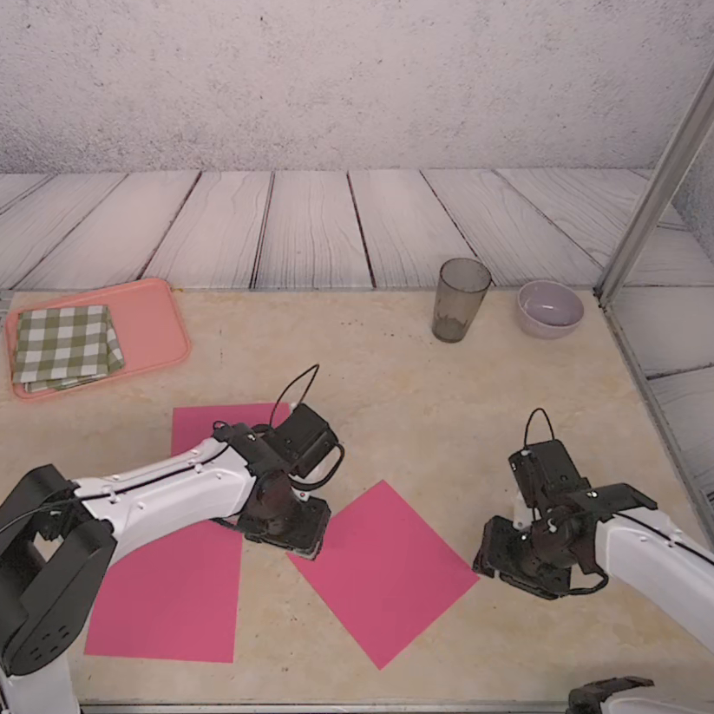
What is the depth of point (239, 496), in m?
0.61
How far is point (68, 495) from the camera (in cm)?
50.1
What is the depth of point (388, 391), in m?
1.10
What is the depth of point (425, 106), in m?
1.00
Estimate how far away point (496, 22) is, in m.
0.91
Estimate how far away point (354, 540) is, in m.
0.96
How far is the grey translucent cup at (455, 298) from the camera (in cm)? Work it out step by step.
Edge pixels: (438, 338), (472, 258)
Real size ≈ 14.8 cm
Size in pixels = √((472 - 438)² + (338 - 258)²) = 87 px
Focal length ≈ 660 px
Distance = focal length × real size / size in pixels = 660 × 14.8 / 87 = 112.3 cm
